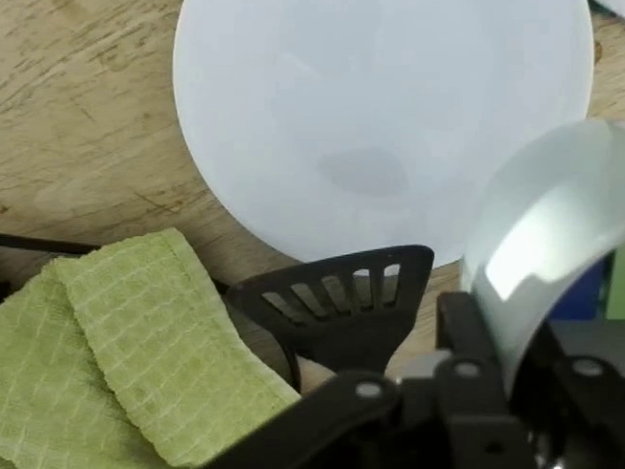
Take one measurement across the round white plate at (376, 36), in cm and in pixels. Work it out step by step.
Physical size: about 17.1 cm
Edge pixels: (173, 89), (591, 89)
Size in pixels = 591 - 173 = 418 px
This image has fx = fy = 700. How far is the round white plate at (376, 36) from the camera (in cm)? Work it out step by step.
Depth = focal length * physical size / size in pixels = 700 * 17.1 / 418 = 28.6 cm
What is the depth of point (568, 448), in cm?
12.5
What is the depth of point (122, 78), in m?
0.29
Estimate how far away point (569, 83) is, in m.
0.29
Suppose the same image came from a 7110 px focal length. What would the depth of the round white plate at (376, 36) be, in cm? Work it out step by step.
Depth = focal length * physical size / size in pixels = 7110 * 17.1 / 418 = 290.9 cm
